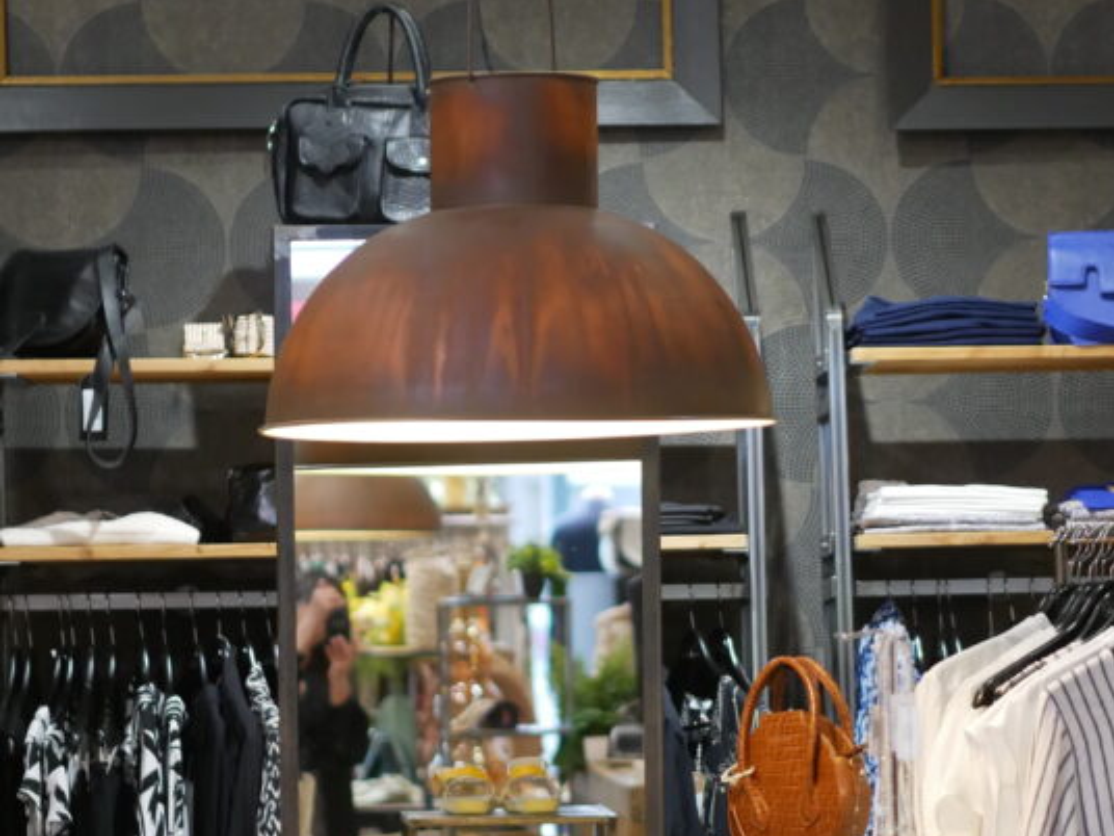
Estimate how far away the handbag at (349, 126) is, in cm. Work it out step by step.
Edge pixels: (372, 6), (370, 229)
Physical size ~ 34.1 cm
Size in pixels = sqrt((372 - 370)**2 + (229 - 6)**2) = 223 px
Focal length ~ 5520 px
Depth = focal length * physical size / size in pixels = 5520 * 34.1 / 223 = 844.1 cm
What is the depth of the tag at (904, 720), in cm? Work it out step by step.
Edge pixels: (904, 692), (904, 758)
Physical size ~ 8.2 cm
Size in pixels = 758 - 692 = 66 px
Depth = focal length * physical size / size in pixels = 5520 * 8.2 / 66 = 685.8 cm
